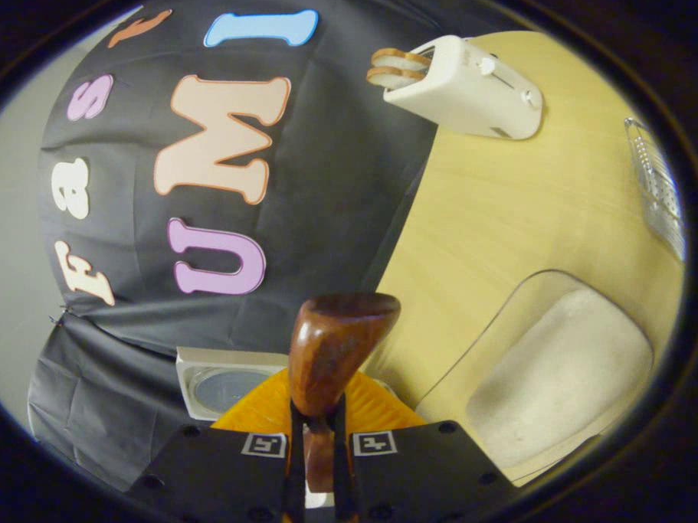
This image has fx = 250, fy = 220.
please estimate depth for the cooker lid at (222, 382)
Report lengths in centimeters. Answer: 34.7 cm, roughly.
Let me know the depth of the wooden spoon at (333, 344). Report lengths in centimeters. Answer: Estimated at 7.1 cm.
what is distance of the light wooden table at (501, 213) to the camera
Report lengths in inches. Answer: Close to 13.2 in.
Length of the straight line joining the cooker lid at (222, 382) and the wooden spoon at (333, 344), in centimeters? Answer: It comes to 41.0 cm.
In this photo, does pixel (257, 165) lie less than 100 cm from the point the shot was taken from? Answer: Yes.
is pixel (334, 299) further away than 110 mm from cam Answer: No.
